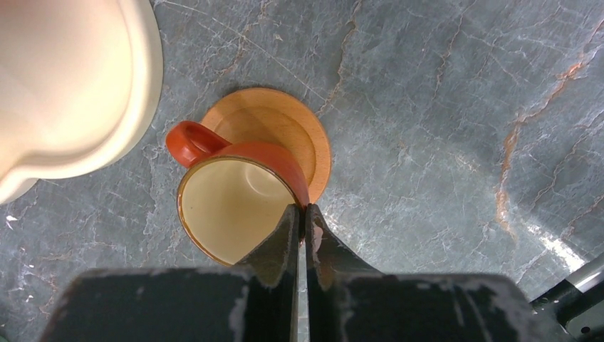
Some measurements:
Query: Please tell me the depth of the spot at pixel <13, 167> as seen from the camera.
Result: 20.4 cm
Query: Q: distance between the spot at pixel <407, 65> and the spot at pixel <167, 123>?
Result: 15.6 cm
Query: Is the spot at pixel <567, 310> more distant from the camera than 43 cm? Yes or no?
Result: No
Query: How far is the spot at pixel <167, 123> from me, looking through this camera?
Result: 20.2 cm
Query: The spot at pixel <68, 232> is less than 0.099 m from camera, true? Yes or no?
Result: No
